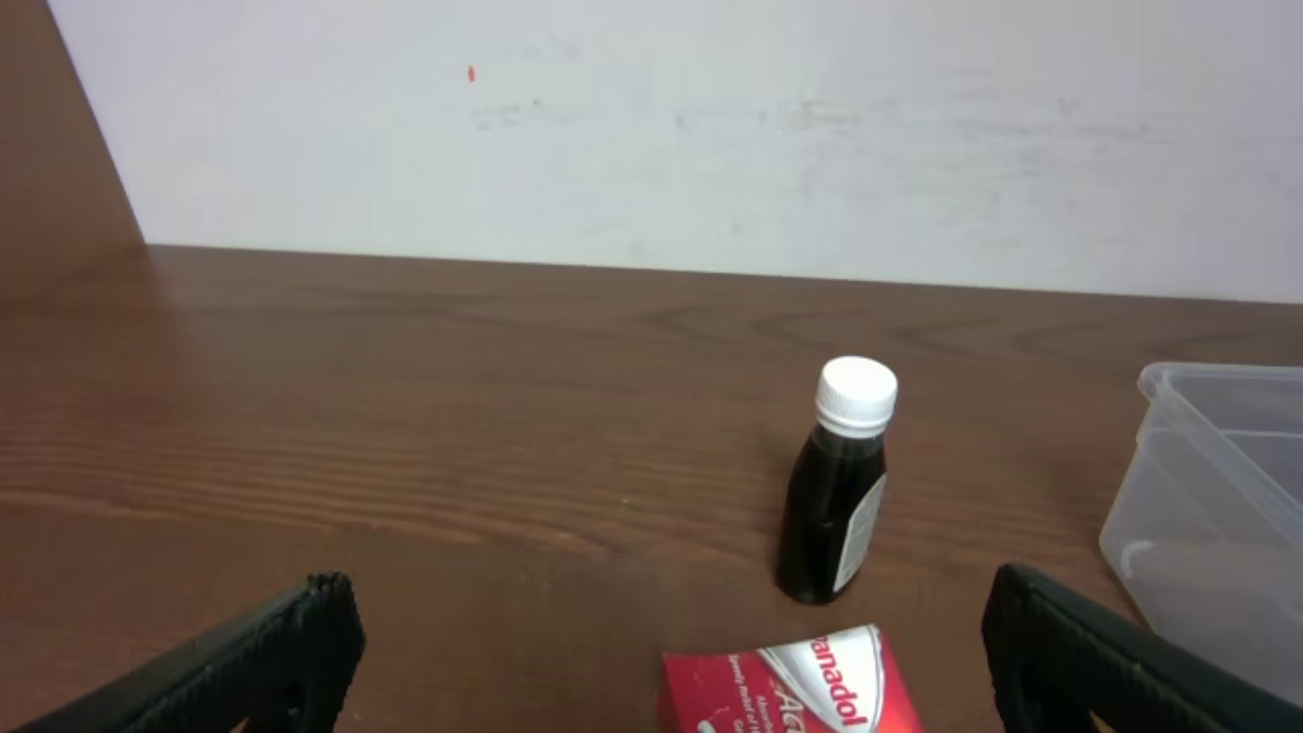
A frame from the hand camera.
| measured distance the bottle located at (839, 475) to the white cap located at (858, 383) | 3.9 cm |
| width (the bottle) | 3.8 cm |
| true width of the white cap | 2.9 cm |
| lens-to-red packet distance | 22.9 cm |
